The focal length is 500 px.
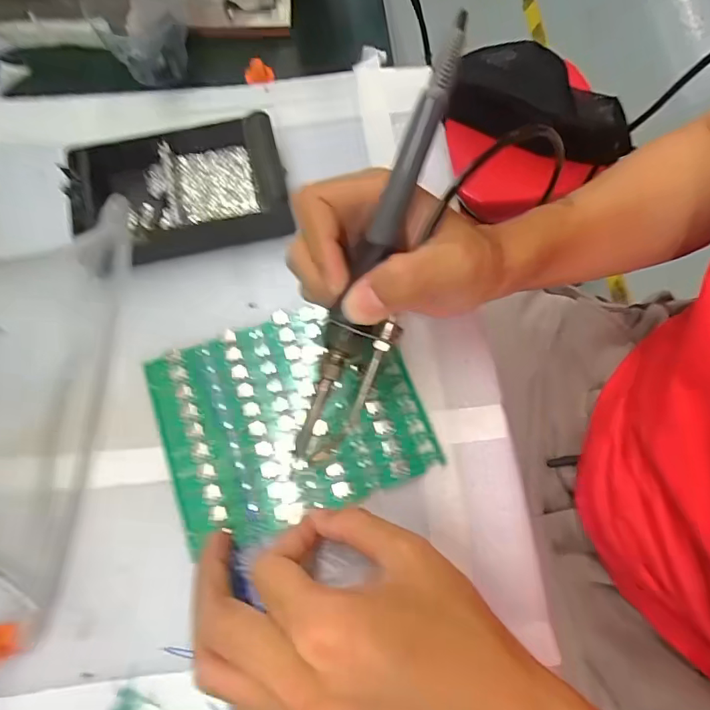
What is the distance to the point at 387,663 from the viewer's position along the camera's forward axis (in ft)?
0.585

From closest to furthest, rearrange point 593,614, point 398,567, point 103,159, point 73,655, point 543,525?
point 398,567 → point 73,655 → point 103,159 → point 593,614 → point 543,525

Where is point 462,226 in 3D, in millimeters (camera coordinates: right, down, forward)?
(51, -61, 239)

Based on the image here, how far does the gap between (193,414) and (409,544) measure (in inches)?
5.44

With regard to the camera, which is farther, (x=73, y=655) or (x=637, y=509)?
(x=637, y=509)

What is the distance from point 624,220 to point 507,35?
7.995ft

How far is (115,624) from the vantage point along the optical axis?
9.73 inches

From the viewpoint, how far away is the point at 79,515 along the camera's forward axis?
263 millimetres

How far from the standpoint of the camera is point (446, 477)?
0.273 metres

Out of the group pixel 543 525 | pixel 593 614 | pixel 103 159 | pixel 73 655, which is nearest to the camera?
pixel 73 655

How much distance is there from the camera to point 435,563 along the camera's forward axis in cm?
21.0

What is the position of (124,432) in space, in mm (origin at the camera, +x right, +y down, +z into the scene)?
(-128, 43, 278)

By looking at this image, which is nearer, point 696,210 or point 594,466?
point 696,210

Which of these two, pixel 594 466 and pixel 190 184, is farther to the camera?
pixel 594 466

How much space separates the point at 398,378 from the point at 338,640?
0.460 ft

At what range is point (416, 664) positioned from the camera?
7.05 inches

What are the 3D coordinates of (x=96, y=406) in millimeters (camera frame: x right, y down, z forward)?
(-145, 29, 281)

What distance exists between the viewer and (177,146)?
323 millimetres

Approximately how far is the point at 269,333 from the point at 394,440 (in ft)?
0.314

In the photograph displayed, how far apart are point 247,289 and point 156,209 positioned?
82mm

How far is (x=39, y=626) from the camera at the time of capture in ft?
0.811

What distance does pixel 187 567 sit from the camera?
0.837 feet

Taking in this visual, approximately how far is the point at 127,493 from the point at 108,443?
0.030 m
